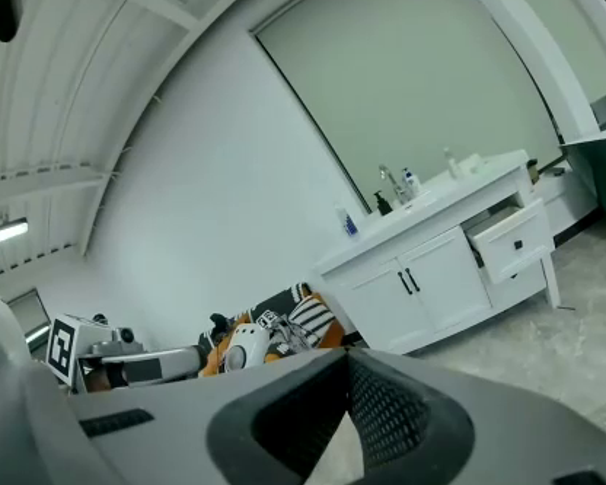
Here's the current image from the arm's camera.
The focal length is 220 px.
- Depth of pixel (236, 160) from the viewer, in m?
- roughly 1.55 metres
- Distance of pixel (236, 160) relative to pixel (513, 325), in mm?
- roughly 1992 millimetres
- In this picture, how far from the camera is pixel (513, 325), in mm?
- roughly 749 millimetres
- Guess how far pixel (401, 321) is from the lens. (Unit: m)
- roughly 0.93 metres
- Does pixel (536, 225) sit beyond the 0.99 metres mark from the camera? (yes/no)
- no
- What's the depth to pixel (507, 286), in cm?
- roughly 70 centimetres
